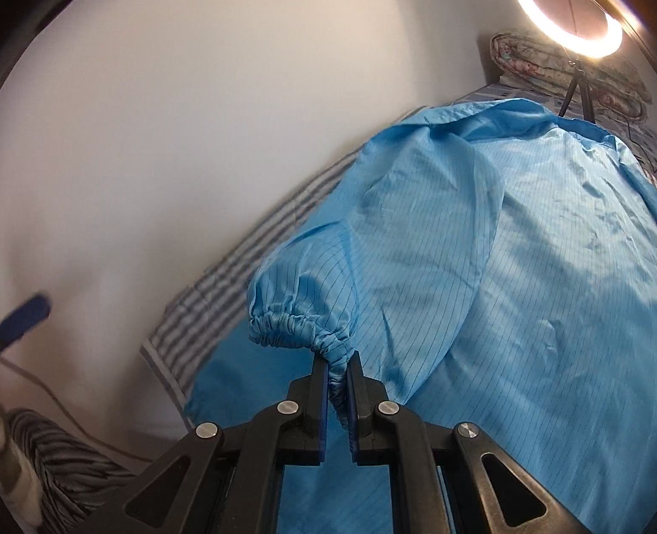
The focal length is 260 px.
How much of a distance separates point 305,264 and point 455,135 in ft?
1.131

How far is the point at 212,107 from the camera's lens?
28.4cm

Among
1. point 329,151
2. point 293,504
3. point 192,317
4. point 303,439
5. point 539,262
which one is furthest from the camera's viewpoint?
point 329,151

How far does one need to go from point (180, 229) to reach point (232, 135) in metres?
0.149

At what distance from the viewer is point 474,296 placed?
0.173m

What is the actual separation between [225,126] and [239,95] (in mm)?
54

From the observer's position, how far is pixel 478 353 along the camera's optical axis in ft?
0.469

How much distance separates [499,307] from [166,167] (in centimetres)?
38.4

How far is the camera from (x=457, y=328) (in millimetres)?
161

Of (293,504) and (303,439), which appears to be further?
(293,504)

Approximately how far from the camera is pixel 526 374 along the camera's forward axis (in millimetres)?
120

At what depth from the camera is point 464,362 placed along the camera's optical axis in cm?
14.4

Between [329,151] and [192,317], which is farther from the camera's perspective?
[329,151]

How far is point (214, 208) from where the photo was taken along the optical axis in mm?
332

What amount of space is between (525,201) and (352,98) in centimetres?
36.7

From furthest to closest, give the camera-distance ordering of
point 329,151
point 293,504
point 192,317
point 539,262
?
point 329,151 > point 192,317 > point 539,262 > point 293,504

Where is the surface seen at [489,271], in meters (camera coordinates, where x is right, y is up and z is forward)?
(0.129, -0.001, 0.181)

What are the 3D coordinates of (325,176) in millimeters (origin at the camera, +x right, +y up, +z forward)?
(-4, 137, 378)

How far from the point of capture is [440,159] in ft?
0.990

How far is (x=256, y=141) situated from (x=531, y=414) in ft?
1.407

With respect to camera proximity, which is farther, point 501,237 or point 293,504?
point 501,237

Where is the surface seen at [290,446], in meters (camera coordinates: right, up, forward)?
(-0.011, -0.052, 0.062)

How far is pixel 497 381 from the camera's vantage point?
0.126 metres
